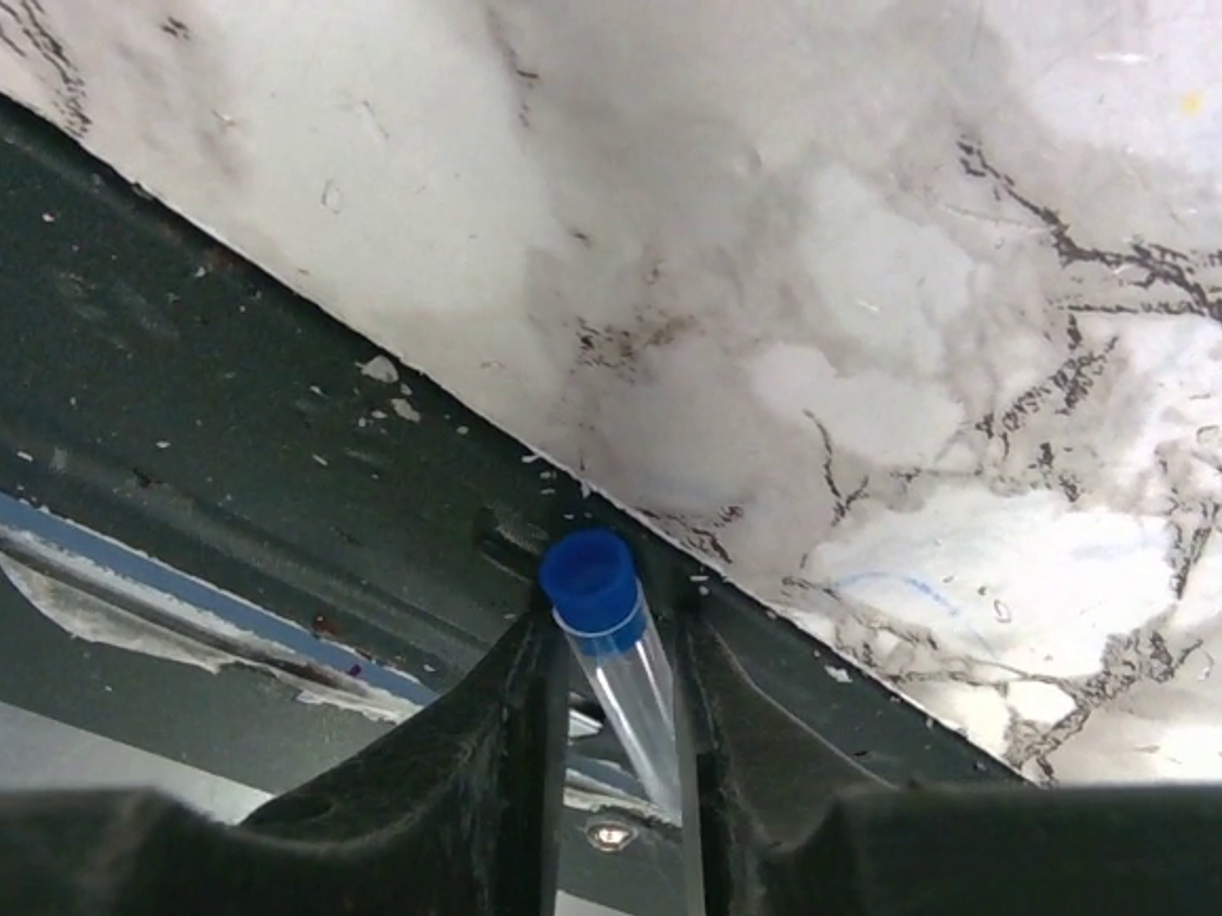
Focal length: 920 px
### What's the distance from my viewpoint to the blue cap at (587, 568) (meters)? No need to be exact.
0.13 m

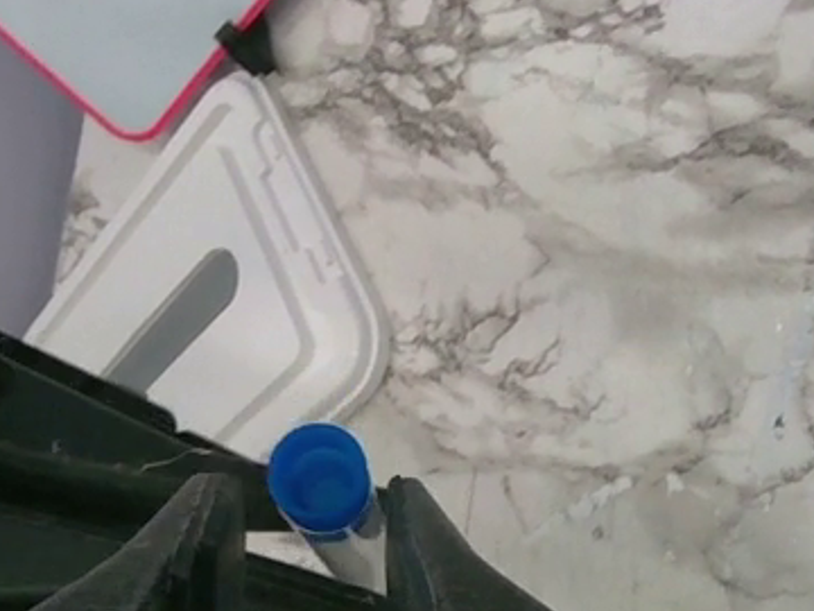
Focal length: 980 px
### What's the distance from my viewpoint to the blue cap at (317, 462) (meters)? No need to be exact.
0.13 m

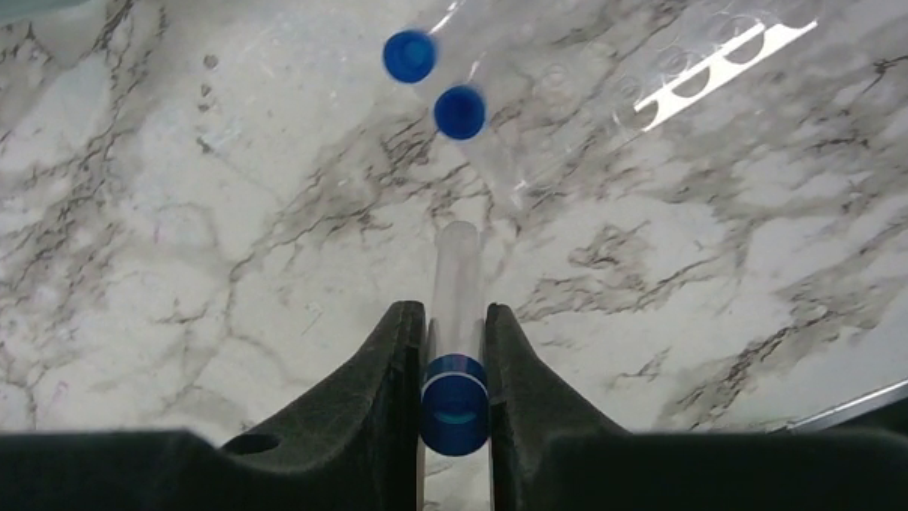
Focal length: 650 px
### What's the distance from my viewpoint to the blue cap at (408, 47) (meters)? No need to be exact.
0.16 m

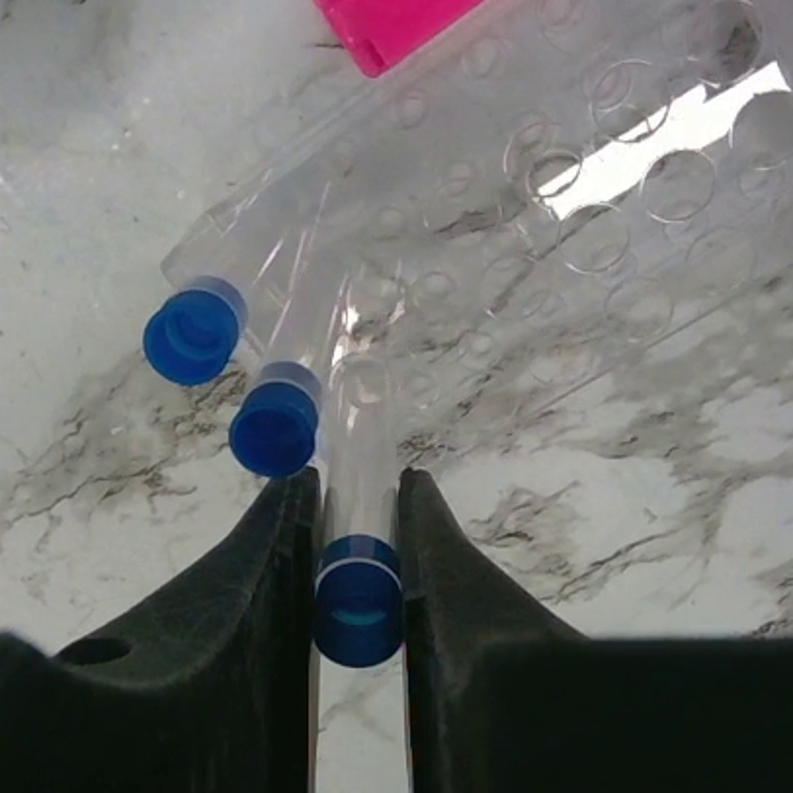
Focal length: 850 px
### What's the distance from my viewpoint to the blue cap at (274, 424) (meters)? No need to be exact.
0.13 m

